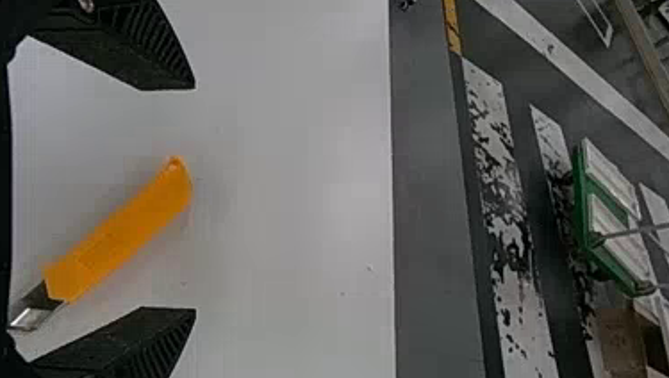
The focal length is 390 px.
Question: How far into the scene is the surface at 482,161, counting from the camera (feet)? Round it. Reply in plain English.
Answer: From the lens, the surface at 482,161 is about 7 ft away.

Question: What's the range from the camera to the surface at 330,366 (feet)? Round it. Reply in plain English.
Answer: The image puts the surface at 330,366 at a depth of 1 ft.

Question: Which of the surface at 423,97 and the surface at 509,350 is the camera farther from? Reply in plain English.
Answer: Of the pair the surface at 423,97 and the surface at 509,350, the one farther out is the surface at 423,97.

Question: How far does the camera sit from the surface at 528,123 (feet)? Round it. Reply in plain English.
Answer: The camera is separated from the surface at 528,123 by 9 ft.

